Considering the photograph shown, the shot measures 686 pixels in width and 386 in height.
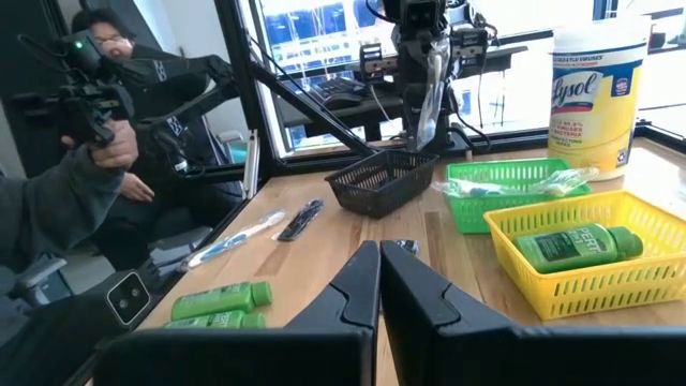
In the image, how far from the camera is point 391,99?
39.49 inches

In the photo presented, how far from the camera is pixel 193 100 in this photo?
860 mm

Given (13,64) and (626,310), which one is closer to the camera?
(626,310)

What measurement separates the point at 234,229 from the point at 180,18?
3.02 m

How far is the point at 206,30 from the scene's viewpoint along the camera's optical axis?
287.3 cm

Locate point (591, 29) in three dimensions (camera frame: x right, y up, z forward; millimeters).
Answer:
(309, 210, 443)

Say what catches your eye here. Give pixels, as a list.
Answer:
- person (74,161)

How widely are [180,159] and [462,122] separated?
2.075 feet

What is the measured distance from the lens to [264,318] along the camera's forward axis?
0.34 meters

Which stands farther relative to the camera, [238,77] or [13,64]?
[13,64]

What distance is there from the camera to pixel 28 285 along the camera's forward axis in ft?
2.39

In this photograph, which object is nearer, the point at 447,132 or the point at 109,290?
the point at 109,290

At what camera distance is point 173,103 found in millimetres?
828

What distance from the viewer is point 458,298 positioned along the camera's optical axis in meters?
0.07

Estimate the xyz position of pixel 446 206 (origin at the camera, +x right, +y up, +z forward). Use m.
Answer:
(0.141, -0.019, 0.512)

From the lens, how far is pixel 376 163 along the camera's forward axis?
2.043 feet

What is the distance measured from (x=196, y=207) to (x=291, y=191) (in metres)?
0.33

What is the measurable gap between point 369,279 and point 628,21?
54.5 centimetres
